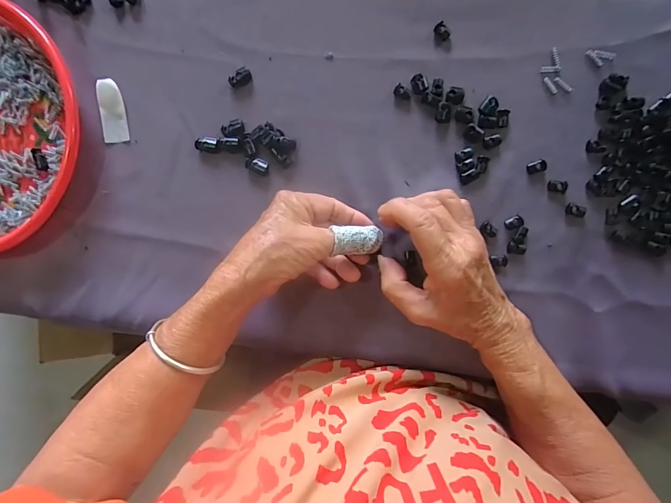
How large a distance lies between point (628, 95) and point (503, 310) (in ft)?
0.659

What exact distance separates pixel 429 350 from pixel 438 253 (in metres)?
0.110

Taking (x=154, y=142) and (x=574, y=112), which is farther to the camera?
(x=154, y=142)

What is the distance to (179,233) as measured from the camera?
34.0 cm

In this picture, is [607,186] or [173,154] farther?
[173,154]

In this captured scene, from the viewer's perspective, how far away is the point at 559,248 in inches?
11.74

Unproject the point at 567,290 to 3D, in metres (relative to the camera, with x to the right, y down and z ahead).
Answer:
(0.199, 0.033, 0.301)

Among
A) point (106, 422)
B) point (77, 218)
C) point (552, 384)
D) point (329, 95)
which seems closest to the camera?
point (106, 422)

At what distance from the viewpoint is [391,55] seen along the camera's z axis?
30.5 centimetres

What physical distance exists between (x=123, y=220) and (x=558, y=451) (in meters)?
0.421

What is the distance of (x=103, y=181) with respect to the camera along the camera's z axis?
0.344 meters

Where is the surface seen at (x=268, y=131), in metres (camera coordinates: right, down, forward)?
(-0.061, -0.108, 0.316)

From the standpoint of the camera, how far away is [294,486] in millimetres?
185

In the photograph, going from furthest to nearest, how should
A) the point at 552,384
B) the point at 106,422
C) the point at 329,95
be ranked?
the point at 329,95, the point at 552,384, the point at 106,422

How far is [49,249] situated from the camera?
35.3 cm

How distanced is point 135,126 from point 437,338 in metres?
0.342

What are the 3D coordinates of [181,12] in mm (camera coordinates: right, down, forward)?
(-140, -218, 320)

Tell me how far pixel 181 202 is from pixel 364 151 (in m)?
0.180

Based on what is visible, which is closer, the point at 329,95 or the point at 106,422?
the point at 106,422

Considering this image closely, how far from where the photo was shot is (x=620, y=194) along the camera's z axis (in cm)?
28.7

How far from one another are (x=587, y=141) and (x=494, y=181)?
78 millimetres

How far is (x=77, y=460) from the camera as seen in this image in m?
0.211

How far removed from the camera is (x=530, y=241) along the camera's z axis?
300 millimetres
